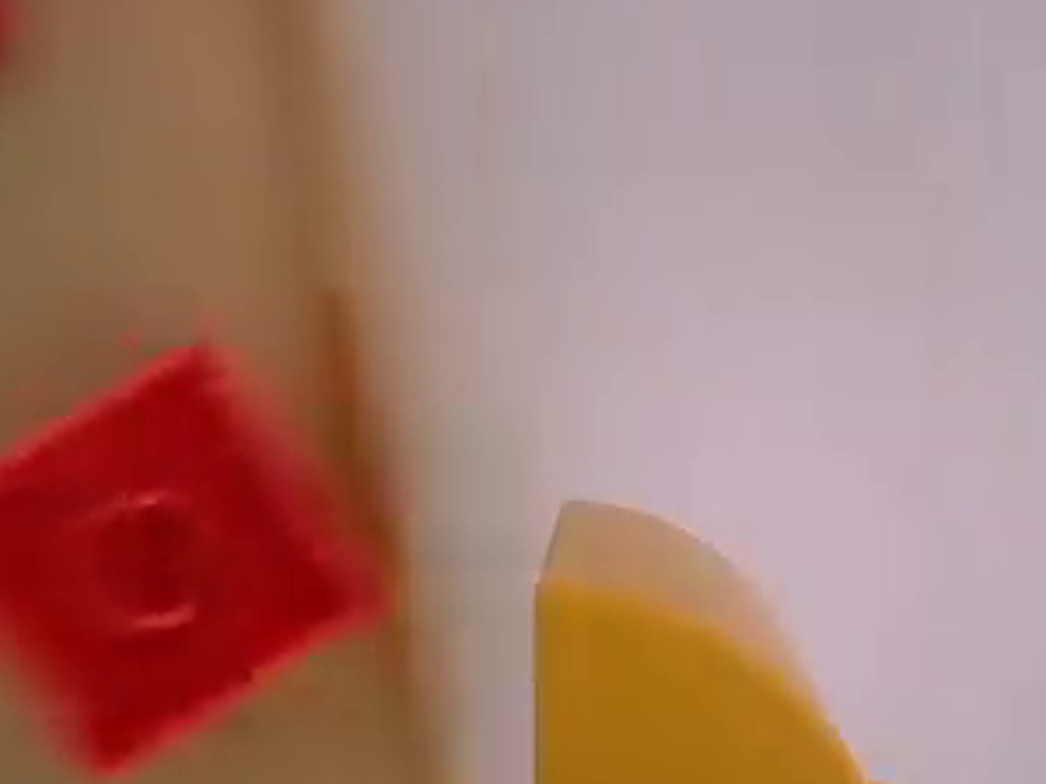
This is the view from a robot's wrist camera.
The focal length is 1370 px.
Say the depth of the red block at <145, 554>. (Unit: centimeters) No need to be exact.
13 centimeters

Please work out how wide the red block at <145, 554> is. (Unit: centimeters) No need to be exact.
3 centimeters

